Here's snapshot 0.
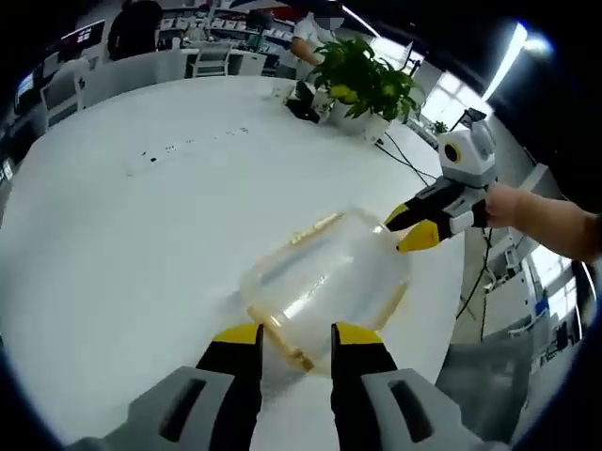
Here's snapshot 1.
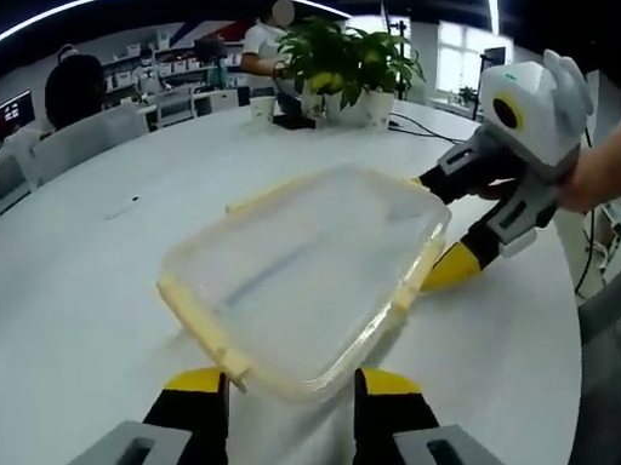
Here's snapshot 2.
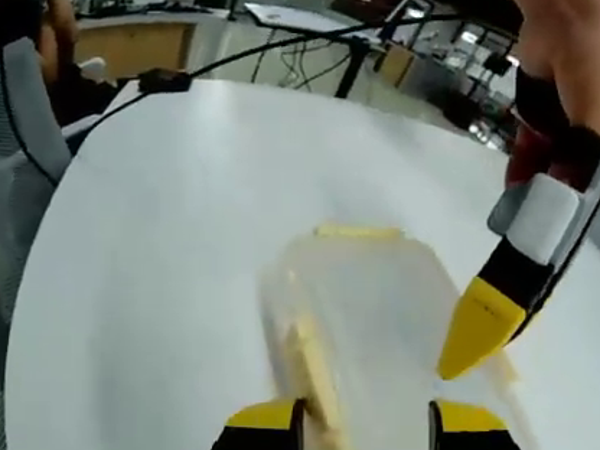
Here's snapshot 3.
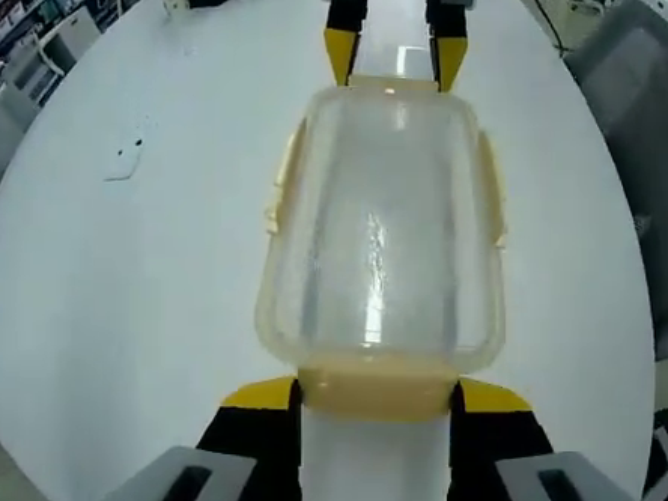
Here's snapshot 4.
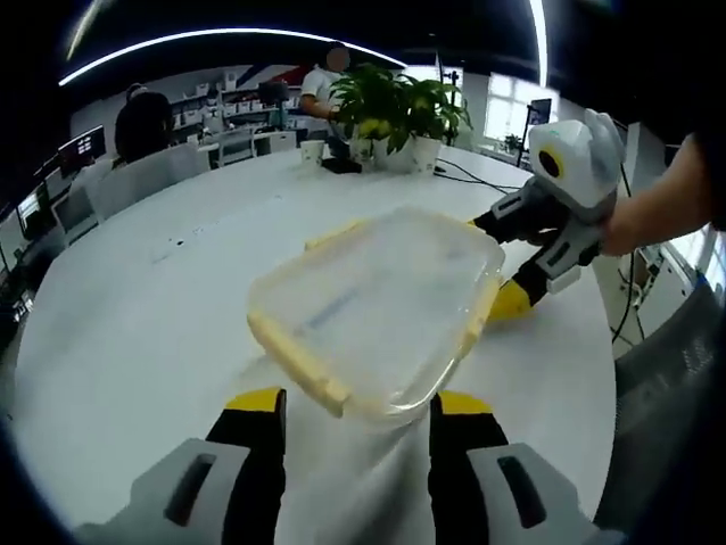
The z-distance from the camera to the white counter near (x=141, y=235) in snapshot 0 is 18.8 cm.
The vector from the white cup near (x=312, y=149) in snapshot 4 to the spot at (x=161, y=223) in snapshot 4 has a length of 44.8 cm.
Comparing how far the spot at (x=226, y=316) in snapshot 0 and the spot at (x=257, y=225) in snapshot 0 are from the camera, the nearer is the spot at (x=226, y=316) in snapshot 0.
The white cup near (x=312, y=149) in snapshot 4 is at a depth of 61.5 cm.
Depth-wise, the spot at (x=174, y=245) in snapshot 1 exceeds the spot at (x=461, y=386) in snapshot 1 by 11.2 cm.
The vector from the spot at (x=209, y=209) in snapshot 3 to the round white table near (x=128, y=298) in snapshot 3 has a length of 12.3 cm.
